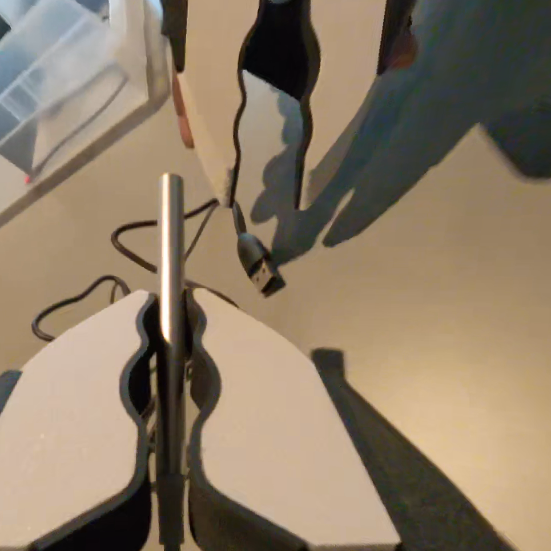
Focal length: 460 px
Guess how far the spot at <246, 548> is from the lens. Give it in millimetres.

64

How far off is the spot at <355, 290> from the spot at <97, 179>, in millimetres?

245

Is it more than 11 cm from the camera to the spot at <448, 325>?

yes

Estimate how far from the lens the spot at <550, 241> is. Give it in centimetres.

19.3

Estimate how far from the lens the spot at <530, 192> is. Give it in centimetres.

20.6

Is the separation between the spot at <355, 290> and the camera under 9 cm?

no

